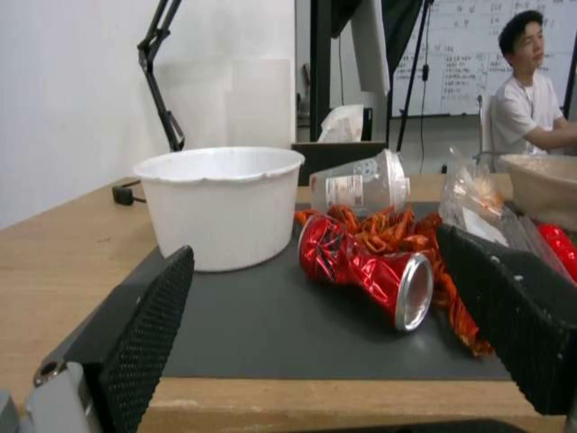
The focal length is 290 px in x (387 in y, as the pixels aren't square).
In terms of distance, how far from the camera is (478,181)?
0.446 meters

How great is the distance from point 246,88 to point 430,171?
2.363 meters

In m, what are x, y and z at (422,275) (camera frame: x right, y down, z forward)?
(0.116, 0.034, 0.250)

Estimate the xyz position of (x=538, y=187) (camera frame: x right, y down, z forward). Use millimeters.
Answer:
(378, -40, 437)

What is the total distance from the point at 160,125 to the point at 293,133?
357 mm

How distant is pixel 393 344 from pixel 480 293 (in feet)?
0.532

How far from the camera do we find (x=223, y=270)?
348mm

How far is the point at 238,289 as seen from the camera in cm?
31.8

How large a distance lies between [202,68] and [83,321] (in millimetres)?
602

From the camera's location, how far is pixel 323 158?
0.688 meters

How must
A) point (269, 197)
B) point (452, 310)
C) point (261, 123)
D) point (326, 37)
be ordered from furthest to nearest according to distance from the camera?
point (326, 37) → point (261, 123) → point (269, 197) → point (452, 310)

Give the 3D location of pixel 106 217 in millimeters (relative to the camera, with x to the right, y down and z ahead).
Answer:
(-333, -7, 539)

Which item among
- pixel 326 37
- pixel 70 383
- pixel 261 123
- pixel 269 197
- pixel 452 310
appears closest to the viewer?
pixel 70 383

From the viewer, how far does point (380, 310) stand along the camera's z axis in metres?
0.282

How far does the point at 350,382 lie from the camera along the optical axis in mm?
211

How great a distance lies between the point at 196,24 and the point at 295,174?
0.543 m

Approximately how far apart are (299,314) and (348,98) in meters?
2.472

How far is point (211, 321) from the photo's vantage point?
10.73 inches

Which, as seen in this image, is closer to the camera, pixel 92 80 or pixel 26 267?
pixel 26 267

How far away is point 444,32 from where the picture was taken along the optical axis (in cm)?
220.1

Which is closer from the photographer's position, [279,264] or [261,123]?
[279,264]

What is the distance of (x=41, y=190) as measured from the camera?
835 millimetres

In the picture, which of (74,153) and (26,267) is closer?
(26,267)
